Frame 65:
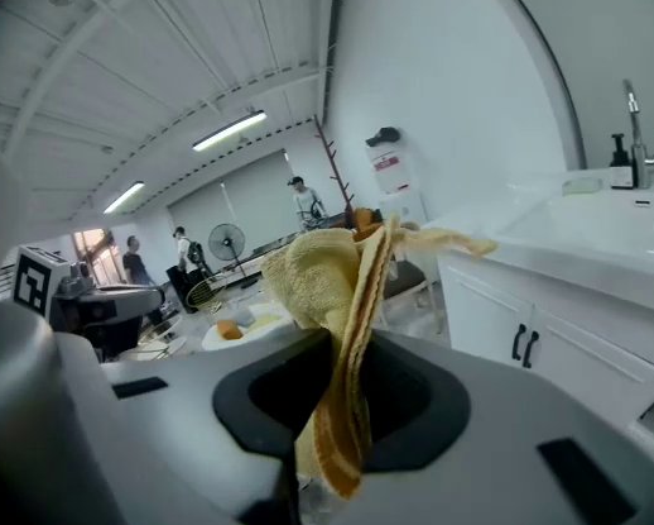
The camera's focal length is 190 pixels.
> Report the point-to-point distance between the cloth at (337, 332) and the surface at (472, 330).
659 millimeters
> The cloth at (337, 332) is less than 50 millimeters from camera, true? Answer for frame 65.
no
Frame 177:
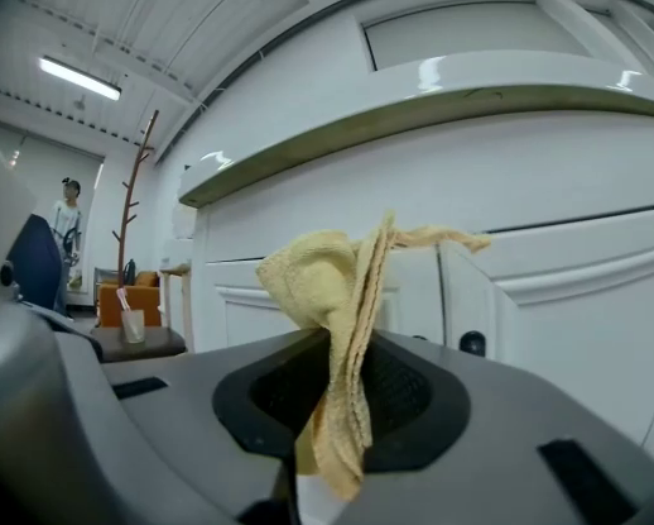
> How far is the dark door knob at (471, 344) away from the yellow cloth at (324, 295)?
99 millimeters
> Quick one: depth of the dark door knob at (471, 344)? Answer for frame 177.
99 millimeters
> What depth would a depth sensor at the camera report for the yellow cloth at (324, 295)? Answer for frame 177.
107 millimeters
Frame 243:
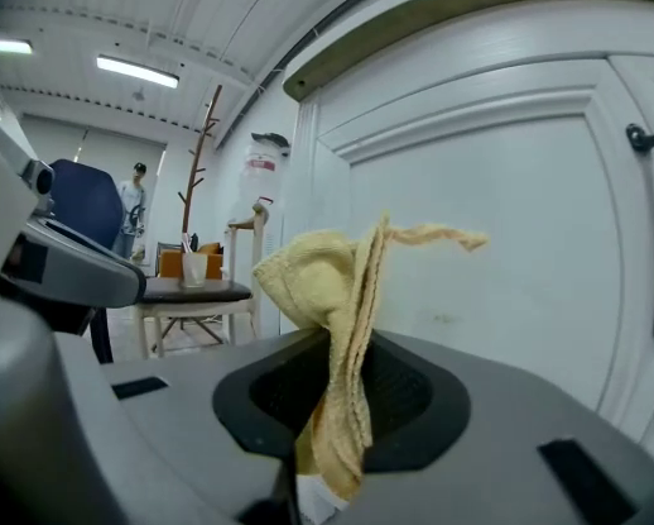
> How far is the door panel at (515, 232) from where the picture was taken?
76 millimeters
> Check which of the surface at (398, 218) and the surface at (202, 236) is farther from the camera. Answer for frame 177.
the surface at (202, 236)
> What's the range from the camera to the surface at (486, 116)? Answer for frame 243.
76 millimeters
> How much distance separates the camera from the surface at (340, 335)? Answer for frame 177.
99 millimeters
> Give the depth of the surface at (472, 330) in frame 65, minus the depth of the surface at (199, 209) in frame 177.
236 millimeters
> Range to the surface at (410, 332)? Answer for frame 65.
1216 millimeters
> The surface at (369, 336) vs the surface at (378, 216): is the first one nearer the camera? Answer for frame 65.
yes
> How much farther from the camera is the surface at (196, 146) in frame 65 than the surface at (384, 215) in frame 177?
2101 millimeters
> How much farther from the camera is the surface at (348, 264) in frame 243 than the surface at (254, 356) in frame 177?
31 millimeters
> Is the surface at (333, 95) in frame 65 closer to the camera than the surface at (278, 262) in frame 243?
no
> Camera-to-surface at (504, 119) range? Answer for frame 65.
421 millimeters
